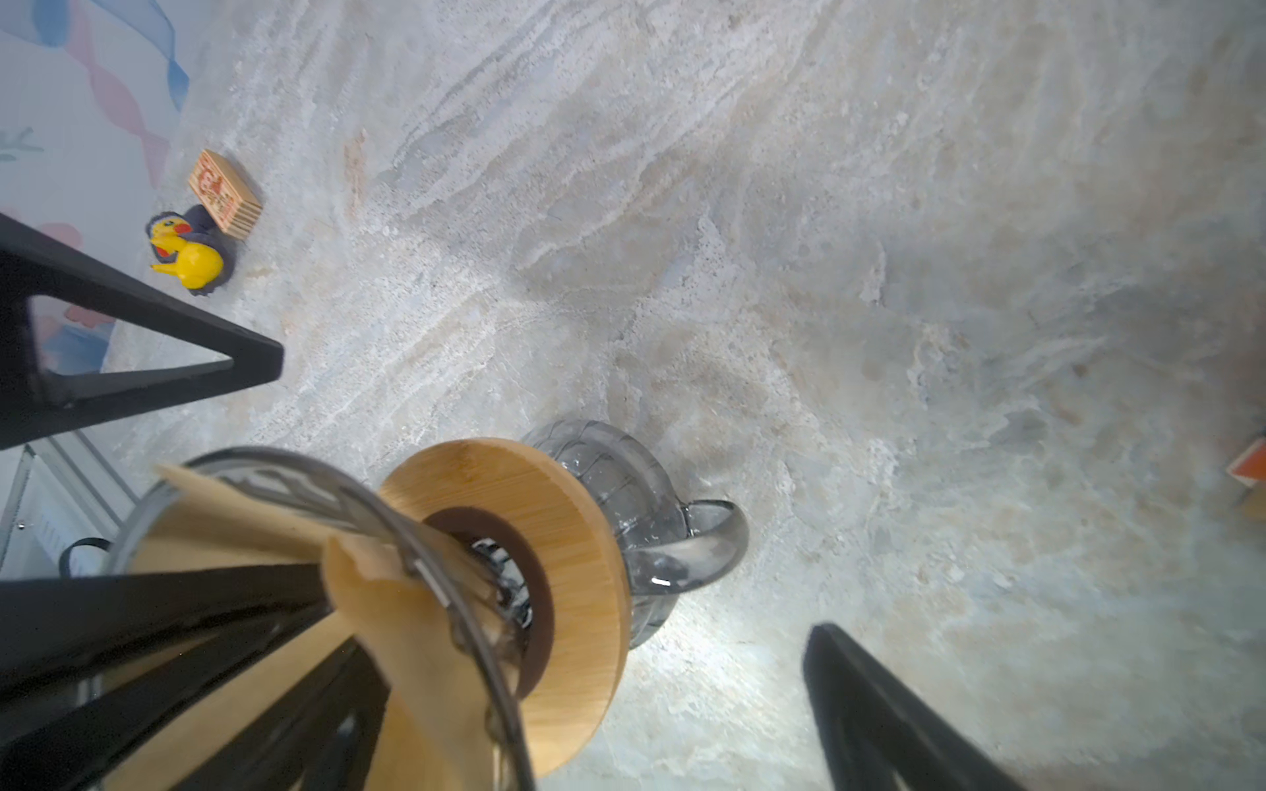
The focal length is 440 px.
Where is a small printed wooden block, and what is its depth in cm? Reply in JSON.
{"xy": [221, 190], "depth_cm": 32.3}
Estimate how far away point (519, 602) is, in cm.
13.8
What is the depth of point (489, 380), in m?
0.264
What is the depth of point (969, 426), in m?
0.186
